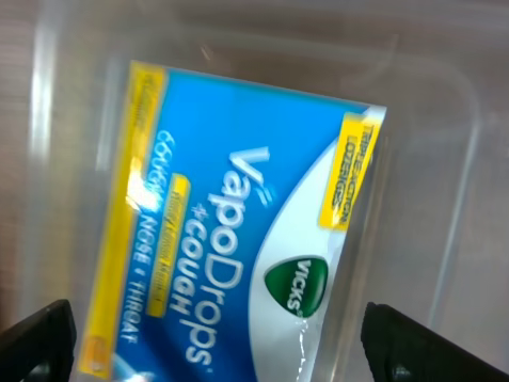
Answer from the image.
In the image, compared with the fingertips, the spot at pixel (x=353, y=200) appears higher.
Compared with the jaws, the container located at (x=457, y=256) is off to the right.
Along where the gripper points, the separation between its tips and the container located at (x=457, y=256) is 80 millimeters.
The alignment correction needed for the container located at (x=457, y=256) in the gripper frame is 121 millimeters right and 36 millimeters down.
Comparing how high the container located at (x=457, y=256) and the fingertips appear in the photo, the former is higher.
